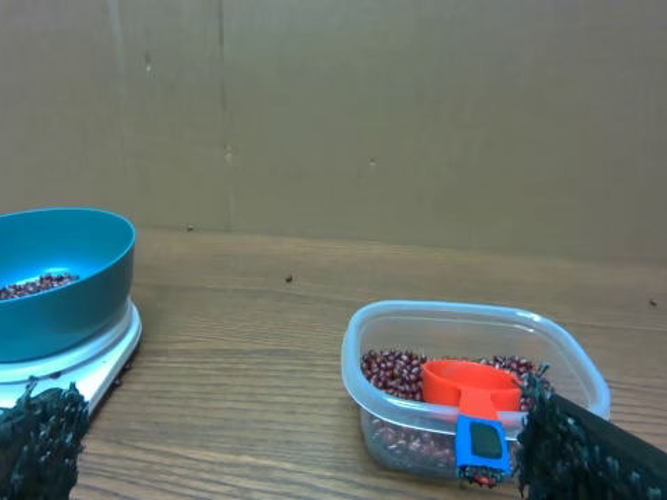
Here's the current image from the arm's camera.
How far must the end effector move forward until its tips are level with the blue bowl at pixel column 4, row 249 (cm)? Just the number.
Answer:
29.7
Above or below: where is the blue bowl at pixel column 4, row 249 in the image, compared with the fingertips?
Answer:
above
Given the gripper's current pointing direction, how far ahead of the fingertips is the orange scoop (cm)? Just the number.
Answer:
13.5
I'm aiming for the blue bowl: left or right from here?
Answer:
left
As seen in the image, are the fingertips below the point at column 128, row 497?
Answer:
no
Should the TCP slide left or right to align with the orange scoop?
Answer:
right
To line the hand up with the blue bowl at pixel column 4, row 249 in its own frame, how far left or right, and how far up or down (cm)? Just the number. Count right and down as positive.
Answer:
[-28.0, 9.9]
